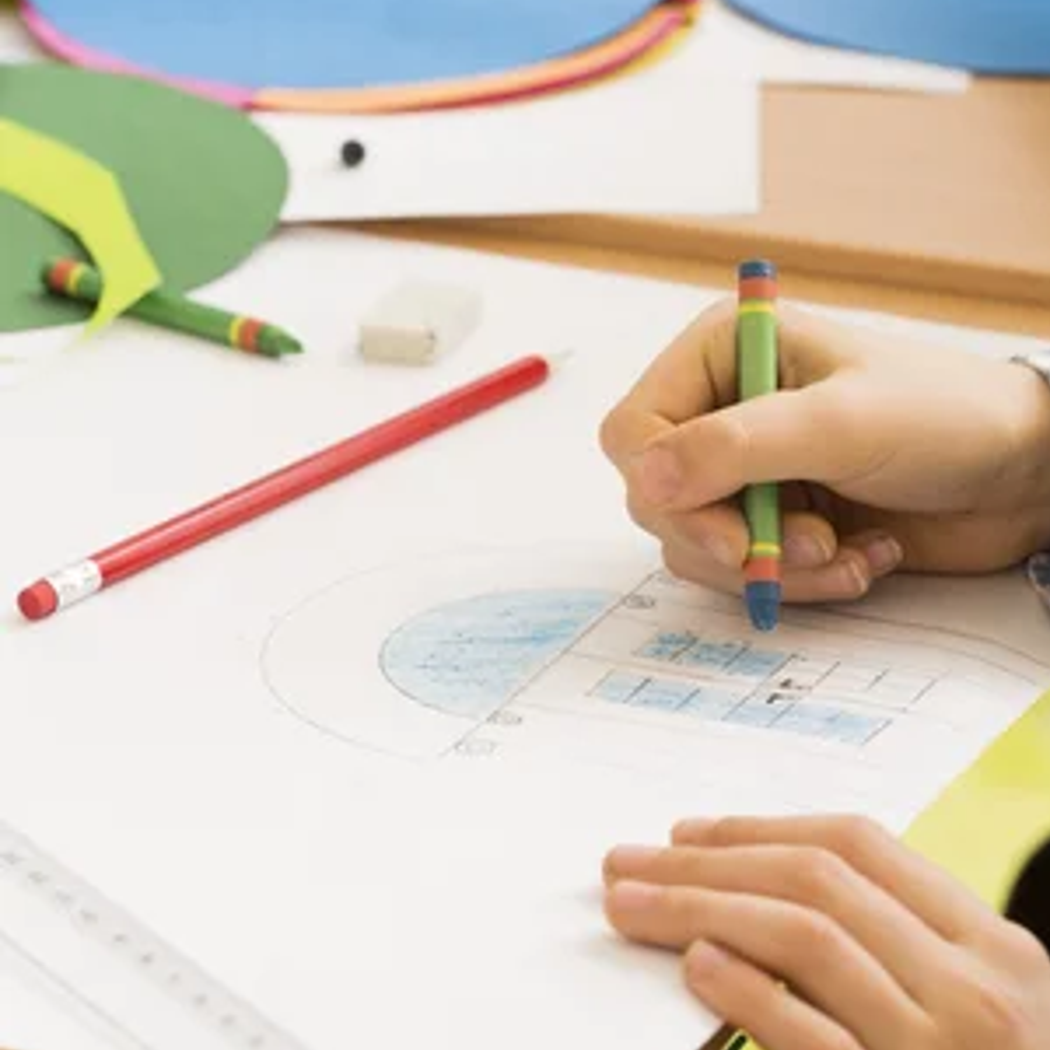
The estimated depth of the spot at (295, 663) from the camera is 107.0 centimetres.
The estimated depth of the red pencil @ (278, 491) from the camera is 114.3 centimetres.
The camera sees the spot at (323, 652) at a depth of 107.5 centimetres.
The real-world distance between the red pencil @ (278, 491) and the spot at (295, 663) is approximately 8.2 centimetres.
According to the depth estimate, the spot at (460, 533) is 113.6 centimetres from the camera.
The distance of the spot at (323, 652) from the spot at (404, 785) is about 6.2 centimetres.
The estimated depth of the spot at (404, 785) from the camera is 102.3 centimetres.
